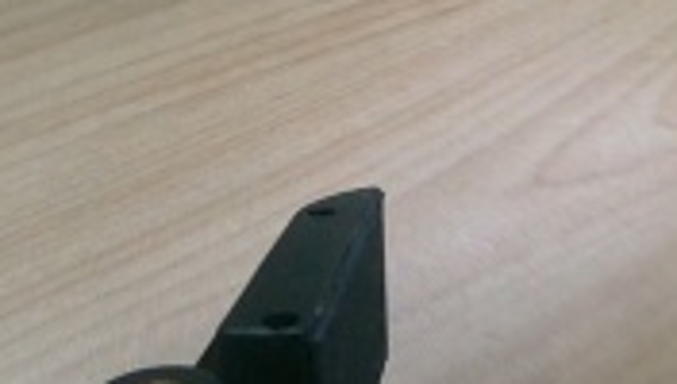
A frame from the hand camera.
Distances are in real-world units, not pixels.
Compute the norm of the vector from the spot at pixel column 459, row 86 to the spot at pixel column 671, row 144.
4.4 centimeters
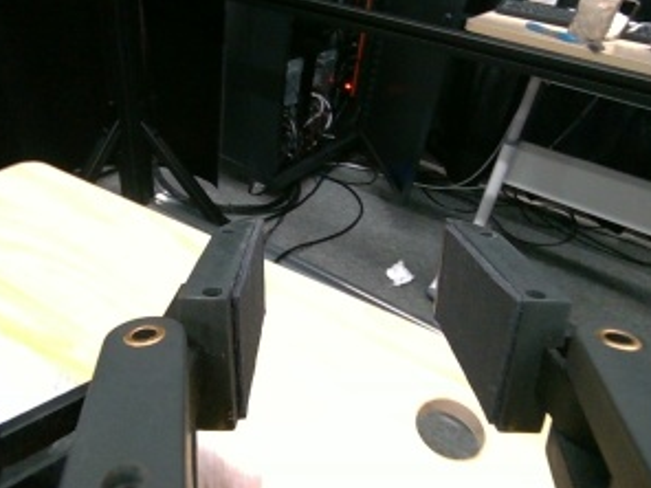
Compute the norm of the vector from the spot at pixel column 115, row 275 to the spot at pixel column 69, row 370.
10.7 centimeters
